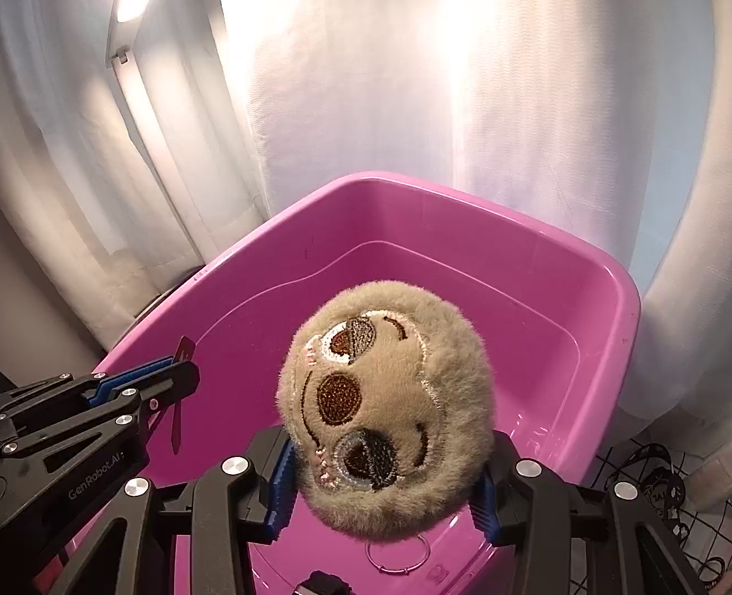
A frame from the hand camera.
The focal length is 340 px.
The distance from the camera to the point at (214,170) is four hundred sixty-seven millimetres.
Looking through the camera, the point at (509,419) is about two hundred ninety-five millimetres away.
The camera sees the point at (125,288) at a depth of four hundred ninety-four millimetres.
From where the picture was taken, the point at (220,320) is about two hundred forty-five millimetres away.
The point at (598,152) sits one hundred thirty-nine millimetres from the camera.
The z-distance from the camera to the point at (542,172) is one hundred eighty-six millimetres.
